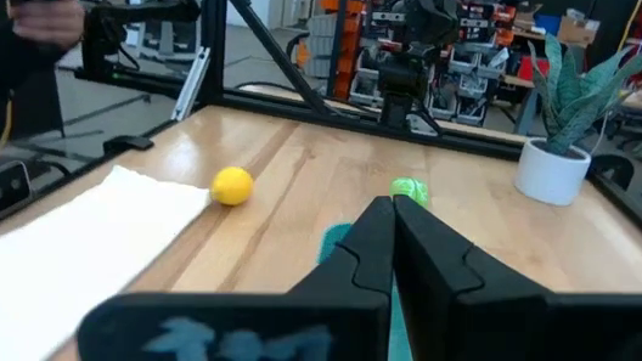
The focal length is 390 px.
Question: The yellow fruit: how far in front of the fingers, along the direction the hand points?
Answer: About 26.3 centimeters.

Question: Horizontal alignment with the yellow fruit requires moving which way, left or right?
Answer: Left, that's it.

